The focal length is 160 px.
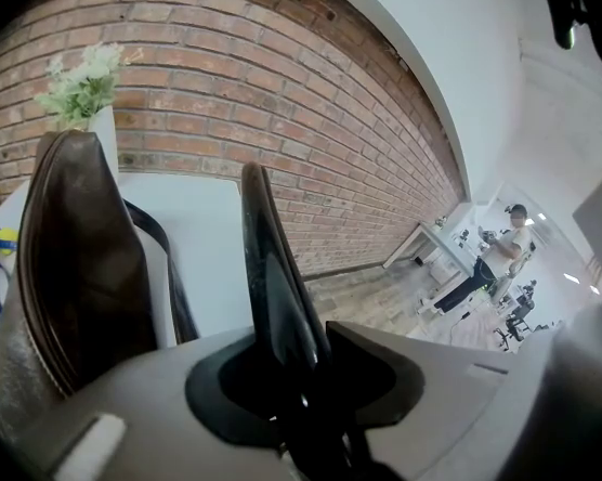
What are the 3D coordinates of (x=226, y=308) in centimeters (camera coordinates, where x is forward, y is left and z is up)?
(22.2, 11.1, -10.1)

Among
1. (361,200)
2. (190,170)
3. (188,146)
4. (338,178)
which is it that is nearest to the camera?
(188,146)

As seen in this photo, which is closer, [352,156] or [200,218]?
[200,218]

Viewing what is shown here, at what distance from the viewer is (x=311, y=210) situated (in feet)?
2.592

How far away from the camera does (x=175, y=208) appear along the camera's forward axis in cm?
32.5

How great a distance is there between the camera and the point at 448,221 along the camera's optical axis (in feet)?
7.040

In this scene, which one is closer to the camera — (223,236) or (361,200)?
(223,236)

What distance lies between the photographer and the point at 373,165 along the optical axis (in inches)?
29.05

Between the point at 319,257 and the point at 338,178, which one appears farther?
the point at 319,257

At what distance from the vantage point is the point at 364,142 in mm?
624

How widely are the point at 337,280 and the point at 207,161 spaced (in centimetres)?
134.7

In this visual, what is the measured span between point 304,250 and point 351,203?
400 millimetres

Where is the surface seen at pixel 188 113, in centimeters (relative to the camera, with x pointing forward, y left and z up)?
(32.6, 30.2, 34.4)

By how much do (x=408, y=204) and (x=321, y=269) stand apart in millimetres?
910

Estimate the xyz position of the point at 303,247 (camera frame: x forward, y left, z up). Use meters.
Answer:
(0.983, -0.016, -0.042)

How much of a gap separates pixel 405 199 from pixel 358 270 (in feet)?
2.929

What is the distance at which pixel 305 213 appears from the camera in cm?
79.1

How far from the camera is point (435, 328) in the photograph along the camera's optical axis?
146.7cm

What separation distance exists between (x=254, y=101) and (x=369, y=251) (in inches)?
57.82

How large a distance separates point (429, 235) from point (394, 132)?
4.454ft

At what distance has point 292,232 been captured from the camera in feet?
2.772

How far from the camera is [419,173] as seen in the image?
3.132ft

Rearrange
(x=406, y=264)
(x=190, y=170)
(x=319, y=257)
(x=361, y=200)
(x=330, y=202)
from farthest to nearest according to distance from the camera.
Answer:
(x=406, y=264) → (x=319, y=257) → (x=361, y=200) → (x=330, y=202) → (x=190, y=170)
